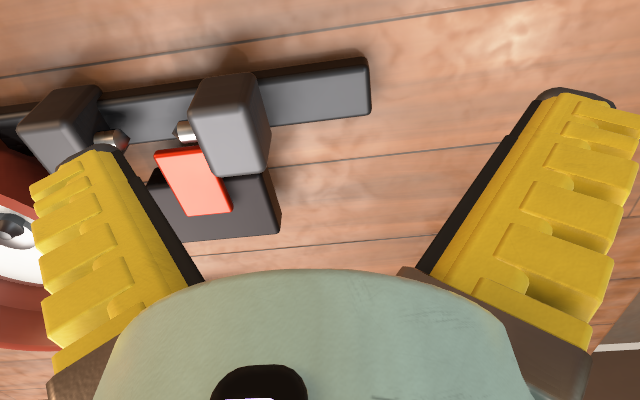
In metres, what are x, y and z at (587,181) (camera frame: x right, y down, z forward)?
(0.051, -0.004, 0.074)

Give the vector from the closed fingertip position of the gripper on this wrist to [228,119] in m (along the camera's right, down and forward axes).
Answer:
(-0.070, -0.049, 0.177)

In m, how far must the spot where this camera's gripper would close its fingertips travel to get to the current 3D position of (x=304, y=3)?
0.243

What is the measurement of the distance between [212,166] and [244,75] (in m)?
0.080

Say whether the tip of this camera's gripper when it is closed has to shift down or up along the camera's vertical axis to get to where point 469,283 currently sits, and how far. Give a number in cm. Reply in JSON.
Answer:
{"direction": "down", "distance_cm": 2.5}

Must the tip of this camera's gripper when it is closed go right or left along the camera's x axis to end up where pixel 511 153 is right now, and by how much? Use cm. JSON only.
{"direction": "right", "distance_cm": 4.1}

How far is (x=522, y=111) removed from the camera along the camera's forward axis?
0.379 meters

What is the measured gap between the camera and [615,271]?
0.562 metres

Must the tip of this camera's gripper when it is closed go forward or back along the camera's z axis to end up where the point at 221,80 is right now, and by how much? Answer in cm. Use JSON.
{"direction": "forward", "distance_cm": 20.2}

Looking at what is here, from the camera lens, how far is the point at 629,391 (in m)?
2.299

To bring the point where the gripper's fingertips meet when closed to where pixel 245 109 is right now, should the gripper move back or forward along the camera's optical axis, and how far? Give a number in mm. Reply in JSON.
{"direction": "forward", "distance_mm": 174}

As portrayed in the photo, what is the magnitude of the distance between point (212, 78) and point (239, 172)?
0.266 ft

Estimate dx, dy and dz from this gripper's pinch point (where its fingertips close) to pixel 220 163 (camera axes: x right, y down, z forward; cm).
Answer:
(-8.3, -1.8, 20.6)

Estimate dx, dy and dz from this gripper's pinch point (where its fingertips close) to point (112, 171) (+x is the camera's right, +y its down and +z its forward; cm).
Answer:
(-5.4, 0.5, -1.6)

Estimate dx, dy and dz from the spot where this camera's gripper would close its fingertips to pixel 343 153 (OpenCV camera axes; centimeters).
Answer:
(2.5, -3.8, 29.8)

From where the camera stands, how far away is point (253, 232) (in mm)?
427

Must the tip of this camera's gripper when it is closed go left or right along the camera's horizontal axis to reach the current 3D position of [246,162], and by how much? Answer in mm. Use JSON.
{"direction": "left", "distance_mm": 61}

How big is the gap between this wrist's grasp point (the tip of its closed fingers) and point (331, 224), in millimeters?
380

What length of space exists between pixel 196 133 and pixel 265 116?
6.7 cm

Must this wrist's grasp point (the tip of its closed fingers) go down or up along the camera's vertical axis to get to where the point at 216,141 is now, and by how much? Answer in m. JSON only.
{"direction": "up", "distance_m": 0.034}
